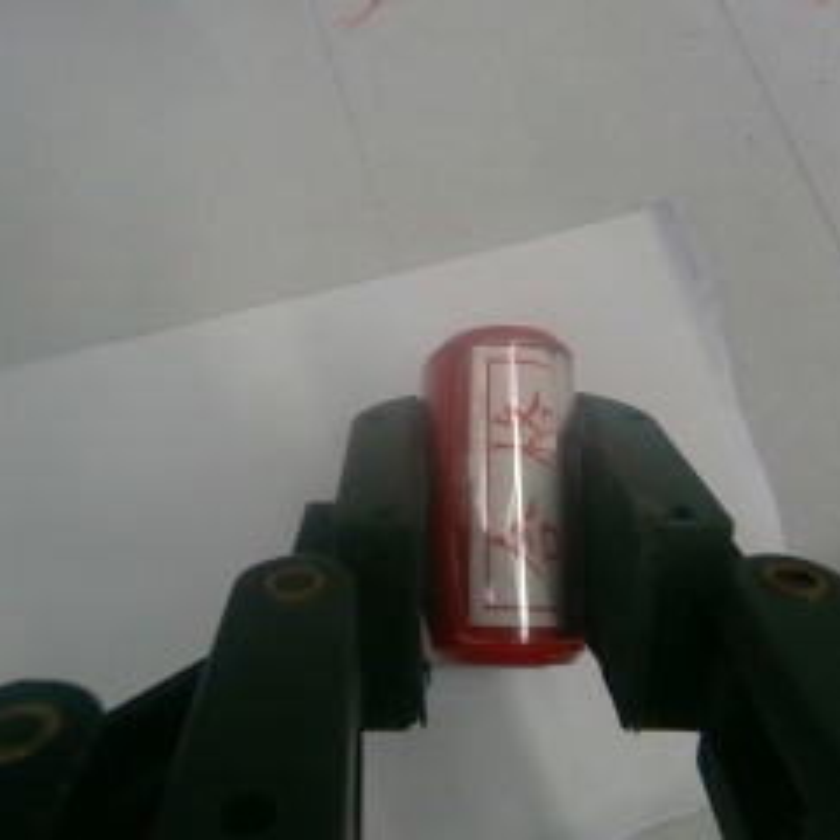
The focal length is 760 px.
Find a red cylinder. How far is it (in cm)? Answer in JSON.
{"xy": [498, 372], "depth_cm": 9.5}
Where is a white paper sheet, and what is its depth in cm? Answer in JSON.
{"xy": [113, 467], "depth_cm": 13.8}
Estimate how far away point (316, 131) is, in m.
0.161
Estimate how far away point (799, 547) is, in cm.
14.1
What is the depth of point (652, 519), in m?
0.074
